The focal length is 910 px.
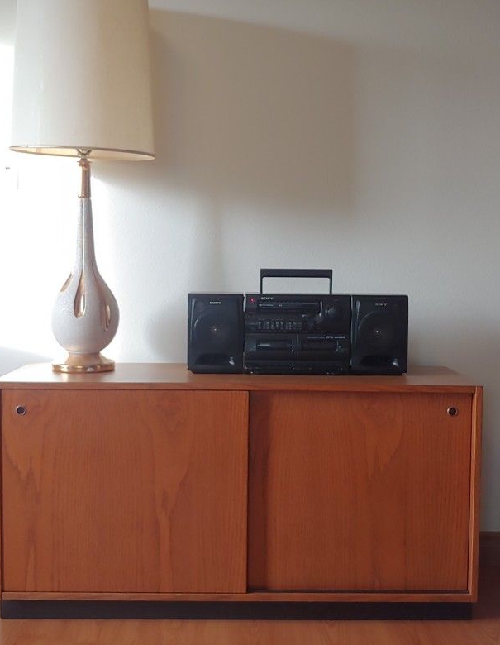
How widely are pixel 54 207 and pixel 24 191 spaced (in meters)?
0.10

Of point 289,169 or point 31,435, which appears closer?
point 31,435

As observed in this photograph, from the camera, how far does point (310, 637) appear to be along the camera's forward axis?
7.56 ft

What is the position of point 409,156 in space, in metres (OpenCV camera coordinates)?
(0.48, -0.50, 2.74)

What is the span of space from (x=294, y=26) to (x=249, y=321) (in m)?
0.92

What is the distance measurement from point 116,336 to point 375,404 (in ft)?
2.82

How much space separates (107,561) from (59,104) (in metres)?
1.17

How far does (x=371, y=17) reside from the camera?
271cm

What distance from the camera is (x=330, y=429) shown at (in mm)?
2342

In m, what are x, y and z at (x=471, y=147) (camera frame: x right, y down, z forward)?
(0.67, -0.53, 2.75)

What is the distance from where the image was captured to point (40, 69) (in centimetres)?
230

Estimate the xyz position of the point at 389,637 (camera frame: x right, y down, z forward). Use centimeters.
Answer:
(35, 79, 231)

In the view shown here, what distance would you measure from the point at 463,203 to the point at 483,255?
0.17 m

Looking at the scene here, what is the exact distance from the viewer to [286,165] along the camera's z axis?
2736mm

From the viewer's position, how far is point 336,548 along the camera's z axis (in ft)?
7.76

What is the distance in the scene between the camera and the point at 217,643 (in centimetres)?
225

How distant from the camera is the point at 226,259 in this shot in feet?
9.03

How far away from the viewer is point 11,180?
8.92ft

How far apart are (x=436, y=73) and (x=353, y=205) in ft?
1.52

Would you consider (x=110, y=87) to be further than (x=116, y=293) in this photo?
No

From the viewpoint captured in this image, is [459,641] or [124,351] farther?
[124,351]
